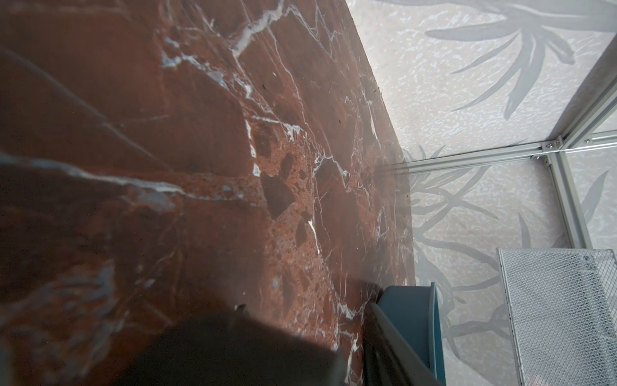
- the blue tray located at [420, 321] z-depth: 213mm
- the spot at [380, 181] z-depth: 364mm
- the spot at [195, 230] z-depth: 83mm
